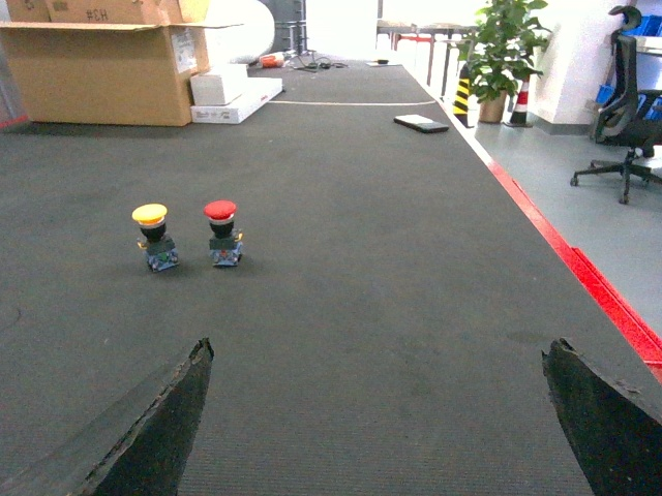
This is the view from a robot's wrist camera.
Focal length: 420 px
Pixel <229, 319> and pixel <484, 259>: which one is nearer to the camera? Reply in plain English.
Pixel <229, 319> is closer to the camera.
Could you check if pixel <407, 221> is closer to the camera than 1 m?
Yes
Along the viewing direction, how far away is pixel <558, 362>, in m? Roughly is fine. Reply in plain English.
0.10 m or so.
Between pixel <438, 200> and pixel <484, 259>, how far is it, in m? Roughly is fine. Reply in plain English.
~0.20 m
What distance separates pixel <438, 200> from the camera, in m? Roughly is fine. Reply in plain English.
0.74 m or so.
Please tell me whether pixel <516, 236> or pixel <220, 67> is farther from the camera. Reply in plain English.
Looks like pixel <220, 67>.
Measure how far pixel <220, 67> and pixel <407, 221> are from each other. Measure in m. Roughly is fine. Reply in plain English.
My estimate is 0.99 m.
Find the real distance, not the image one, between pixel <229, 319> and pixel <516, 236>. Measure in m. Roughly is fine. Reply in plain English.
About 0.44 m apart.
